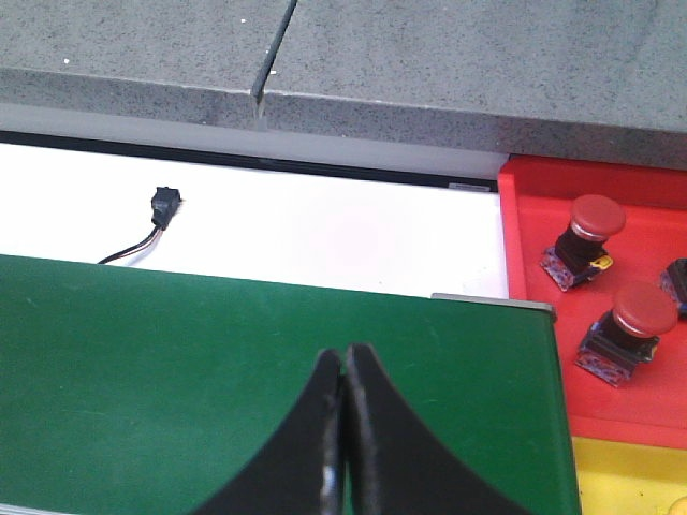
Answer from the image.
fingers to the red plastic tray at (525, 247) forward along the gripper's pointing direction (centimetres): 32.7
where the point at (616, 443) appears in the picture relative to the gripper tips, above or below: below
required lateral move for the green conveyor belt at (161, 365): left
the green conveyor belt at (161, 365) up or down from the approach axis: down
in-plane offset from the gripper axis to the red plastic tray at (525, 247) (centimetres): right by 15.3, then down by 9.0
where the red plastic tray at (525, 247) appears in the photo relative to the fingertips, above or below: above
